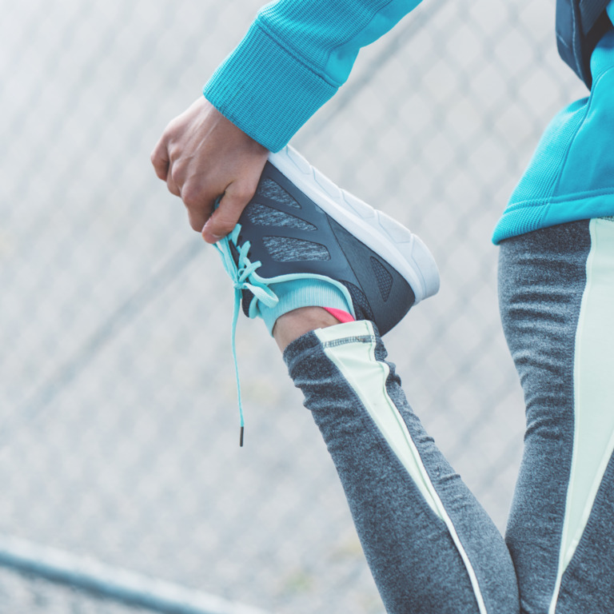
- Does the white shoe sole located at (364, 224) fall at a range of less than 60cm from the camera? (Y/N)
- N
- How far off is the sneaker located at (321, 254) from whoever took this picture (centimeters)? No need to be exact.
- About 97cm from the camera.
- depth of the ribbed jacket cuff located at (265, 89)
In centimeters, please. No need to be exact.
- The ribbed jacket cuff located at (265, 89) sits about 91cm away.
